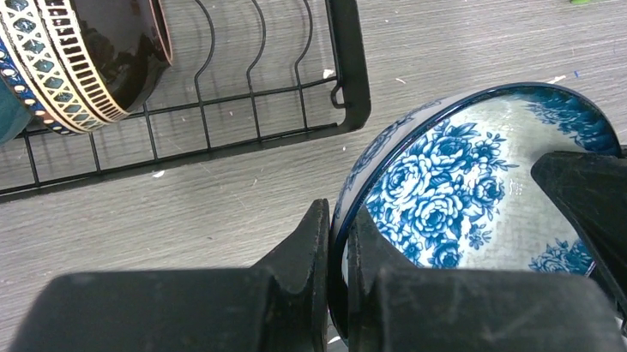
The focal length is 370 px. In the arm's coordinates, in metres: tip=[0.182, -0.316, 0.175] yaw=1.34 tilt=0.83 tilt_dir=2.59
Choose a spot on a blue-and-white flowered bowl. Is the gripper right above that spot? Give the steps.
Blue-and-white flowered bowl: at (462, 211)
Where the gripper would land: (275, 173)
Offset right in the image ≈ 0.055 m
Offset up in the image ≈ -0.002 m
Image right, in the arm's axes = (cos(yaw), sin(yaw)) = (cos(1.34), sin(1.34)) = (0.229, 0.973)
Image up, in the arm's axes = (-sin(yaw), cos(yaw)) = (-0.973, 0.229)
Move = offset right × image right + offset up × image up = 0.055 × (0.229, 0.973) + (-0.002) × (-0.973, 0.229) = (0.015, 0.053) m
Goal = tip + move = (0.182, -0.316) + (0.015, 0.053) = (0.197, -0.263) m
Length of the move = √(0.015² + 0.053²) = 0.055 m
Lined up (within 0.02 m)? 0.055 ≥ 0.02, so no
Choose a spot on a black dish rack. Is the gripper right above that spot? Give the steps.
Black dish rack: at (346, 80)
Where the gripper would land: (275, 173)
Offset right in the image ≈ 0.051 m
Offset up in the image ≈ 0.073 m
Image right, in the arm's axes = (cos(yaw), sin(yaw)) = (cos(1.34), sin(1.34)) = (0.229, 0.973)
Image up, in the arm's axes = (-sin(yaw), cos(yaw)) = (-0.973, 0.229)
Move = offset right × image right + offset up × image up = 0.051 × (0.229, 0.973) + 0.073 × (-0.973, 0.229) = (-0.059, 0.066) m
Goal = tip + move = (0.182, -0.316) + (-0.059, 0.066) = (0.123, -0.250) m
Length of the move = √((-0.059)² + 0.066²) = 0.089 m
Lined up (within 0.02 m)? 0.089 ≥ 0.02, so no
